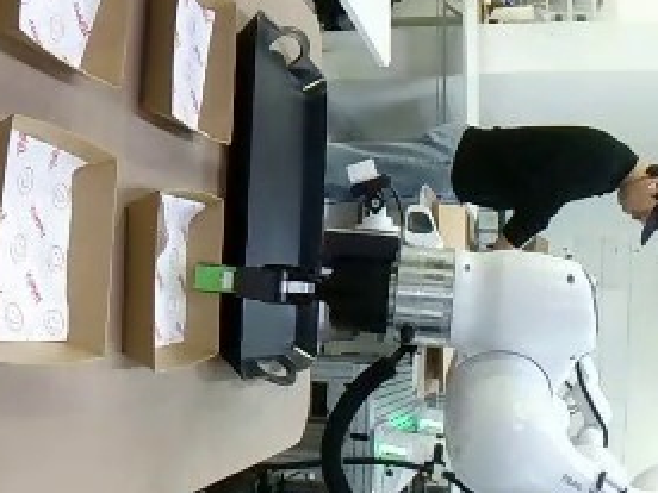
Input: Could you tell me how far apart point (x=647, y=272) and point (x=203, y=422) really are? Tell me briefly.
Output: Measured in 3D, the distance from point (x=647, y=272) to point (x=203, y=422) is 167.7 inches.
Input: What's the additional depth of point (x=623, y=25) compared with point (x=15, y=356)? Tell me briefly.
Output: The range offset of point (x=623, y=25) beyond point (x=15, y=356) is 144.5 inches.
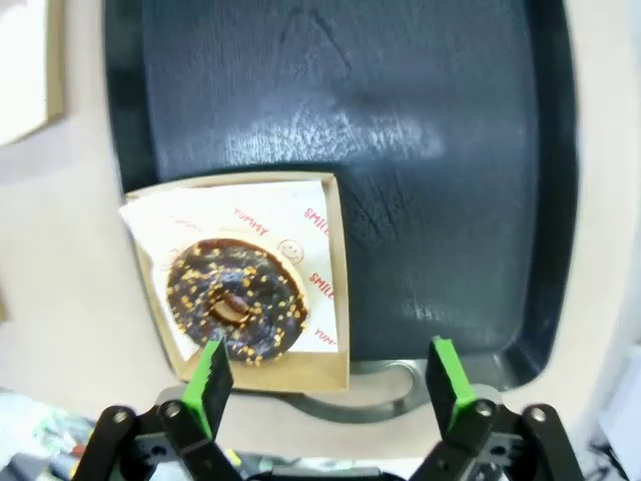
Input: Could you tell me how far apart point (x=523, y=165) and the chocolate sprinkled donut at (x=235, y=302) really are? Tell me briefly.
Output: Measured in 3D, the distance from point (x=523, y=165) to the chocolate sprinkled donut at (x=235, y=302) is 7.9 inches.
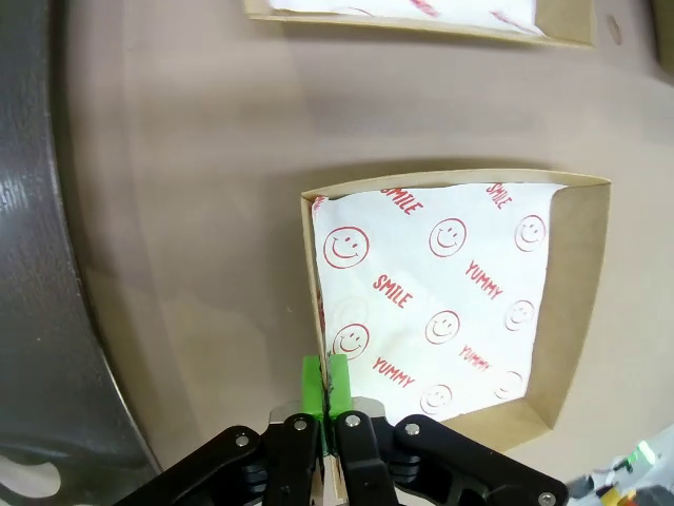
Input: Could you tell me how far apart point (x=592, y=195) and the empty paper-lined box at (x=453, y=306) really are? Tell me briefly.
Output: Measured in 3D, the distance from point (x=592, y=195) to the empty paper-lined box at (x=453, y=306) is 3.2 inches.
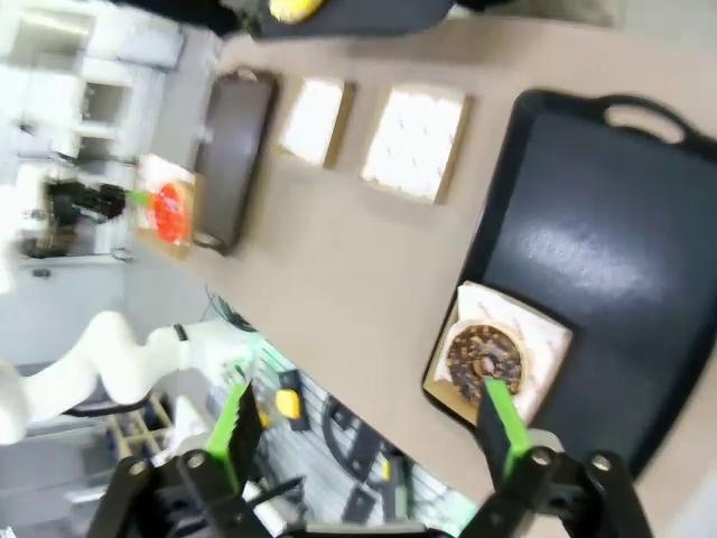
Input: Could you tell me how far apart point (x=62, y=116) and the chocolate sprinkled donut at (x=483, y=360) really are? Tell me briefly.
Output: Measured in 3D, the distance from point (x=62, y=116) to the chocolate sprinkled donut at (x=483, y=360) is 145.9 inches.
